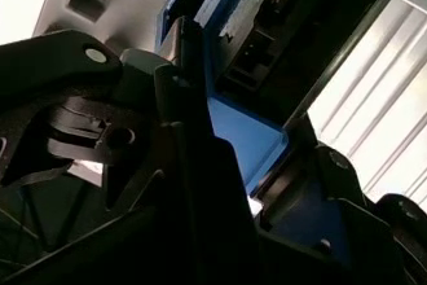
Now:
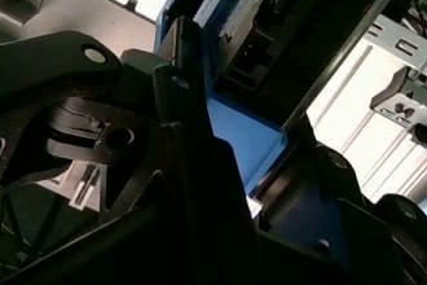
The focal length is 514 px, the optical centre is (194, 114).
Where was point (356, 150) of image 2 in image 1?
[413, 150]
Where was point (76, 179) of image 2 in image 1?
hidden
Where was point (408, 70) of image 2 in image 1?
out of view
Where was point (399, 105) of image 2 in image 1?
out of view
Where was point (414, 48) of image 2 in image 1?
out of view
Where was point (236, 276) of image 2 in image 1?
on the gripper
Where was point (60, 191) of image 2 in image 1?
hidden
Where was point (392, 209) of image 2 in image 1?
on the gripper
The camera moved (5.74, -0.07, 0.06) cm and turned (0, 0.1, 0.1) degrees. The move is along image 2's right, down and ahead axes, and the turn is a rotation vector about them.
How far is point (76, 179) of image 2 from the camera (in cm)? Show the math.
Same point in image 1: hidden, so can't triangulate
Estimated depth ≈ 52.2 cm
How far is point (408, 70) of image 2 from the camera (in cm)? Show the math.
Same point in image 1: out of view, so can't triangulate
Estimated depth ≈ 31.9 cm
